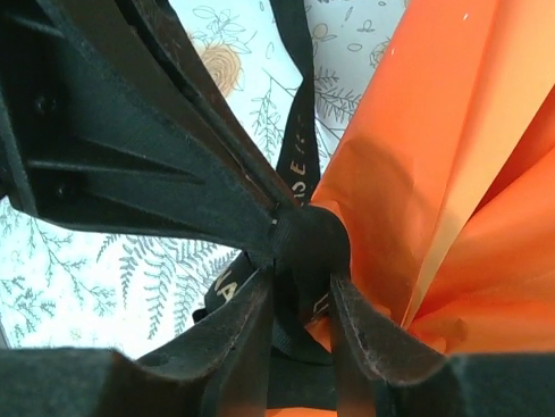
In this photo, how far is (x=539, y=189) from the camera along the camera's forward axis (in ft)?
0.453

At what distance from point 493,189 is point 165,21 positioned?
120 millimetres

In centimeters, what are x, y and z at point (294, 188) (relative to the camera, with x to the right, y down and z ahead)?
(0.8, -0.9, 19.4)

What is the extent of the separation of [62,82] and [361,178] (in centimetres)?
10.8

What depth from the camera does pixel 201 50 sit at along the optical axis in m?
0.304

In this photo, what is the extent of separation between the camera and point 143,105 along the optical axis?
0.114 m

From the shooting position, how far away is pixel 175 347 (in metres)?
0.083

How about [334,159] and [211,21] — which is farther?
[211,21]

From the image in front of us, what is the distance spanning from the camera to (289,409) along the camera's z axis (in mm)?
162

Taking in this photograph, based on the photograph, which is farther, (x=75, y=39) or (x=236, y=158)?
(x=236, y=158)

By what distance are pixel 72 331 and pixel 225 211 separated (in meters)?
0.237

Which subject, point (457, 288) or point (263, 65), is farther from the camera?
point (263, 65)

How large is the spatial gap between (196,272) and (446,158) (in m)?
0.171

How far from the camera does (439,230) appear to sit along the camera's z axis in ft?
0.515

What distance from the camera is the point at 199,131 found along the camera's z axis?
0.125m

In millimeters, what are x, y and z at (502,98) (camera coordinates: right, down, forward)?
(78, -38, 151)

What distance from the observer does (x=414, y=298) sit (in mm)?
161

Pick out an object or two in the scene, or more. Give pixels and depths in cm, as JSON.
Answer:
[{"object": "paper", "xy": [507, 123], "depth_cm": 15.0}]
